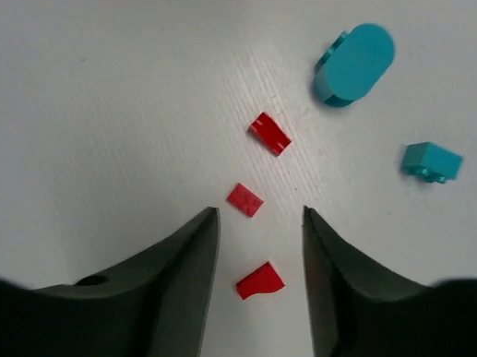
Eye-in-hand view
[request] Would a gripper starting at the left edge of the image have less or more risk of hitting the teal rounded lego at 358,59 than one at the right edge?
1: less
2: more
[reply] 1
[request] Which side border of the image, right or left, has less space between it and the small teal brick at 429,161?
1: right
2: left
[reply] 1
